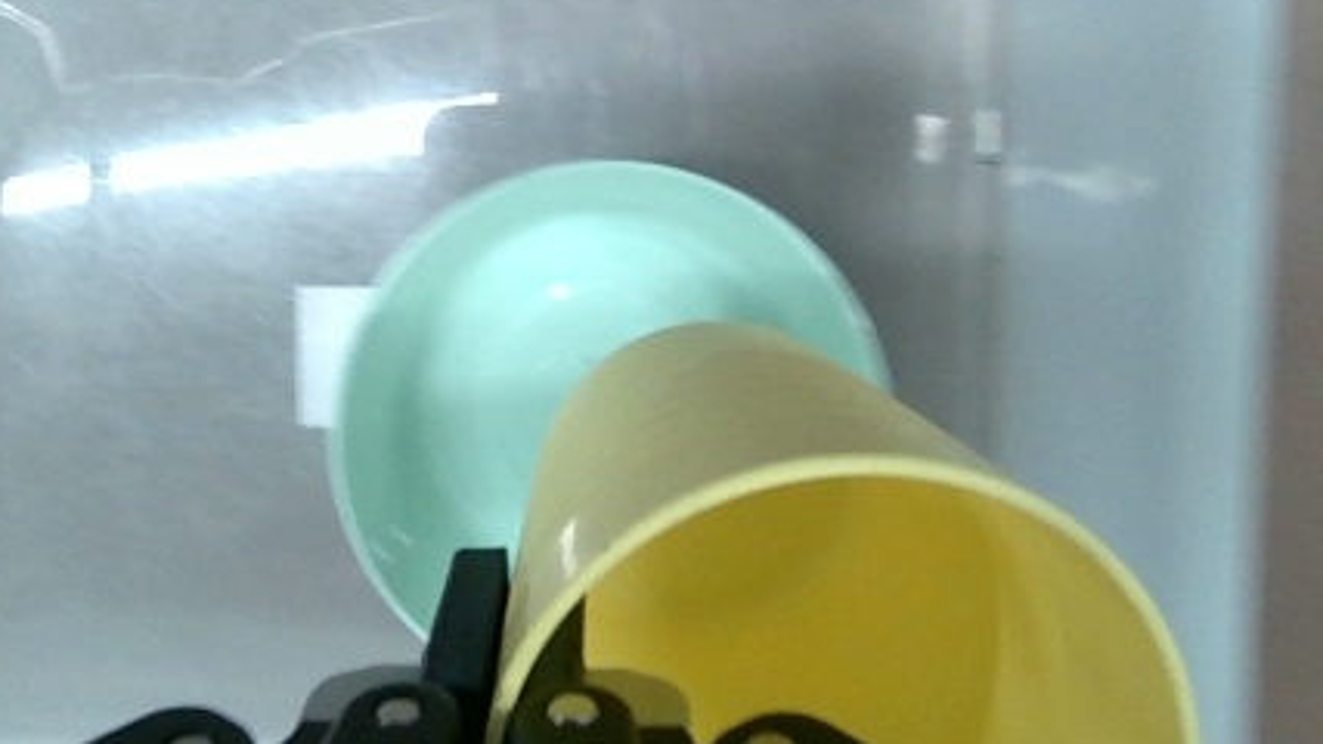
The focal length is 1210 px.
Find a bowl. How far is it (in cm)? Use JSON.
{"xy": [518, 358], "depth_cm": 29.9}
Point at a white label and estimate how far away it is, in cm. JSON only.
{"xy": [314, 358], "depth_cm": 30.3}
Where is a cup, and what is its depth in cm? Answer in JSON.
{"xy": [890, 652], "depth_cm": 18.8}
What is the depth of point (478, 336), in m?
0.297
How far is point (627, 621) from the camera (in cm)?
20.7
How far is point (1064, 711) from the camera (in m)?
0.152
